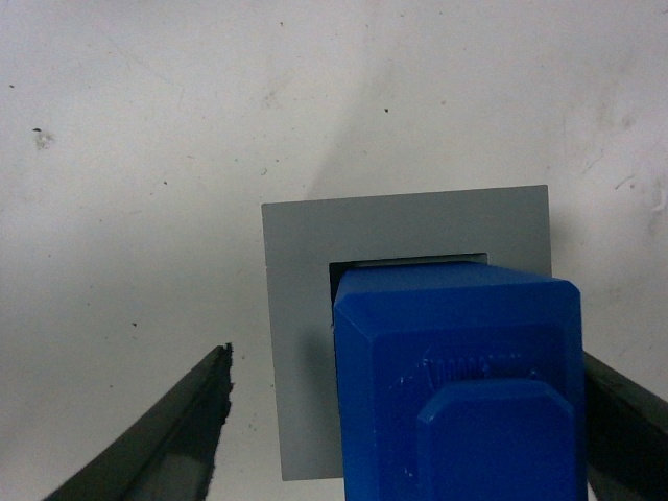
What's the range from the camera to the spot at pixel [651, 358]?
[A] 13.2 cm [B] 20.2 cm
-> [B]
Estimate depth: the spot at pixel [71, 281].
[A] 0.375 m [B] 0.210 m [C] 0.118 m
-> [B]
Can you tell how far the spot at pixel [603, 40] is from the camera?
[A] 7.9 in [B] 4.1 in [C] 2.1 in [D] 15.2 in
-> [A]
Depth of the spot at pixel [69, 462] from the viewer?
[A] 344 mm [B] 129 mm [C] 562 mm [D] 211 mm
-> [D]
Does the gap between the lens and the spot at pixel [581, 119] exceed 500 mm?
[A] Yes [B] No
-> [B]
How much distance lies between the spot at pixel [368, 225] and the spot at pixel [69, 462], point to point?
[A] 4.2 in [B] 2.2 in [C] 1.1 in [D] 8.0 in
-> [D]
